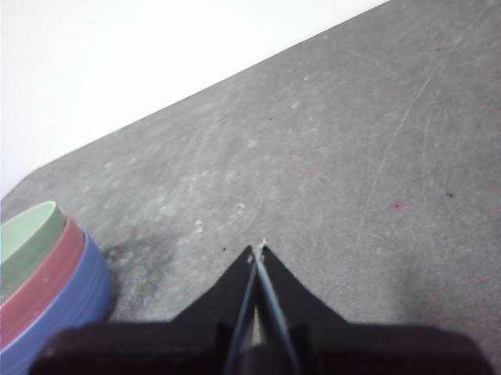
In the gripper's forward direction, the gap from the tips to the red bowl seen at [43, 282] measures 10.9 centimetres.
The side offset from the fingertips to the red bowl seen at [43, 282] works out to 16.1 centimetres left.
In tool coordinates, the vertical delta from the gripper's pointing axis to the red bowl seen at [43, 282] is 9.3 centimetres down.
